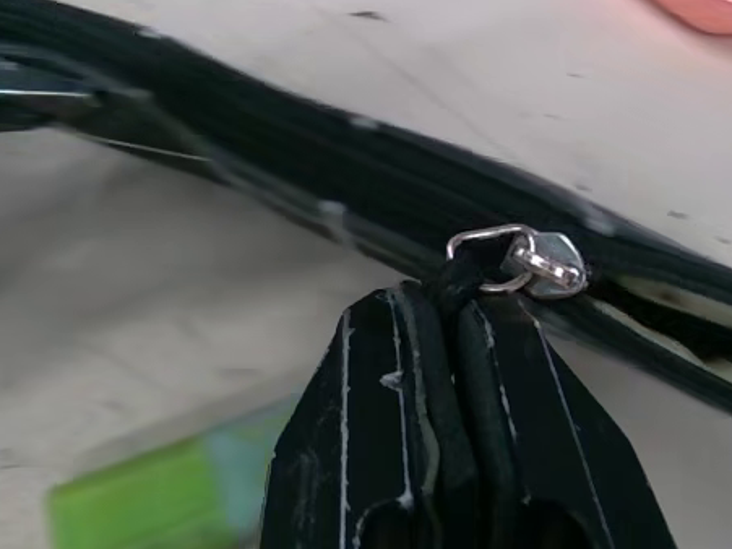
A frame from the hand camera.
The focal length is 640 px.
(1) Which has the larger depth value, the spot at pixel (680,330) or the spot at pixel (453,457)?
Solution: The spot at pixel (680,330) is the farther one.
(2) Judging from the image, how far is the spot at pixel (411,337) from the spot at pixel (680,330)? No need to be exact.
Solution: Close to 0.05 m.
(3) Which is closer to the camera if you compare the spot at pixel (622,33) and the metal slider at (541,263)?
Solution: The metal slider at (541,263) is closer.
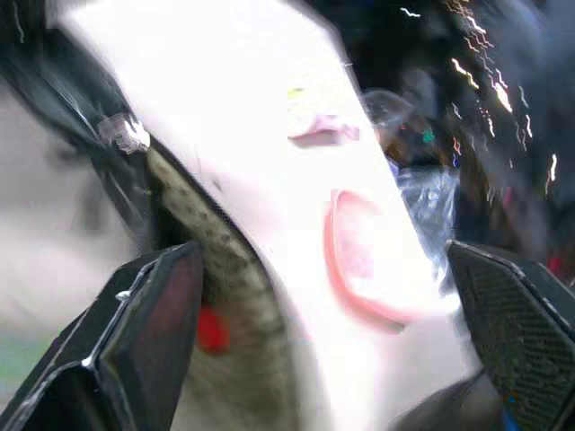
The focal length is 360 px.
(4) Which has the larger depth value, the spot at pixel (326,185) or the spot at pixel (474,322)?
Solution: The spot at pixel (326,185) is the farther one.
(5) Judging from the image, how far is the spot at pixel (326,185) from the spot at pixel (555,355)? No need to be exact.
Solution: Close to 0.41 m.
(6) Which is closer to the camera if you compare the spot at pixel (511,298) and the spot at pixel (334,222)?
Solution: The spot at pixel (511,298) is closer.
